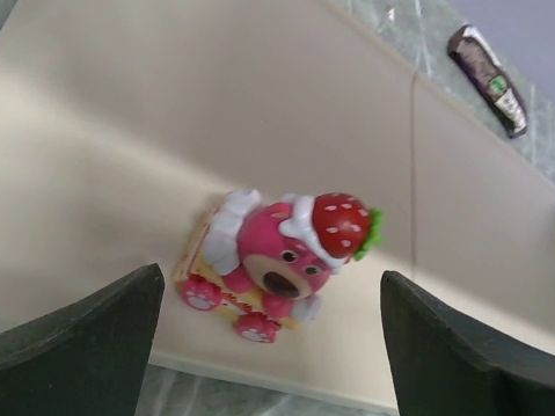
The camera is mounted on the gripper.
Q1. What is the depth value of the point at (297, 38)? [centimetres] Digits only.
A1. 26.6

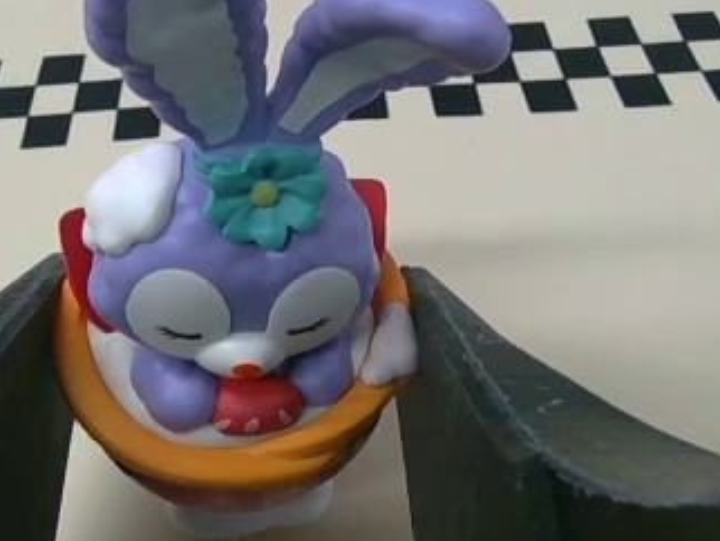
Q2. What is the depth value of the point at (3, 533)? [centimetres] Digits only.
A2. 10.1

